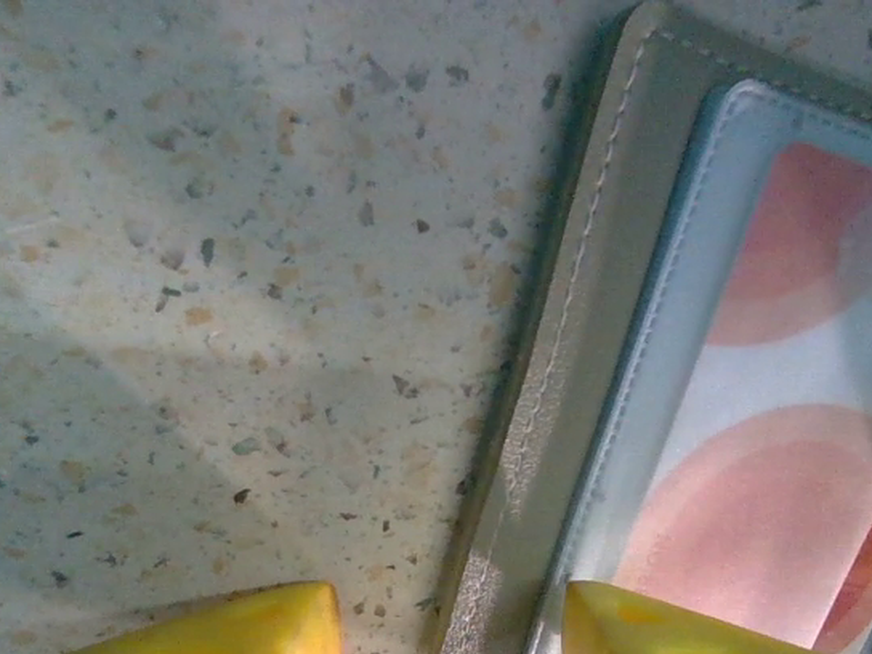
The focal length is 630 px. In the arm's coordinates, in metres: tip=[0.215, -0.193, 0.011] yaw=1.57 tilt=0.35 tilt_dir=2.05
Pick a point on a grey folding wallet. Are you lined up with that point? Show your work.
Grey folding wallet: pixel (720, 433)
Going straight down, the gripper lands at: (445, 613)
Error right in the picture ~ 0.039 m
Error up in the picture ~ 0.027 m
Picture right, in the arm's axes = (cos(yaw), sin(yaw)) = (cos(1.57), sin(1.57)) = (0.001, 1.000)
Picture up, in the arm's axes = (-sin(yaw), cos(yaw)) = (-1.000, 0.001)
Move = error right * picture right + error up * picture up = 0.039 * (0.001, 1.000) + 0.027 * (-1.000, 0.001) = (-0.027, 0.039) m
Goal = tip + move = (0.215, -0.193) + (-0.027, 0.039) = (0.188, -0.154) m
Length of the move = sqrt((-0.027)**2 + 0.039**2) = 0.047 m
Lined up (within 0.02 m)? 0.047 >= 0.02, so no
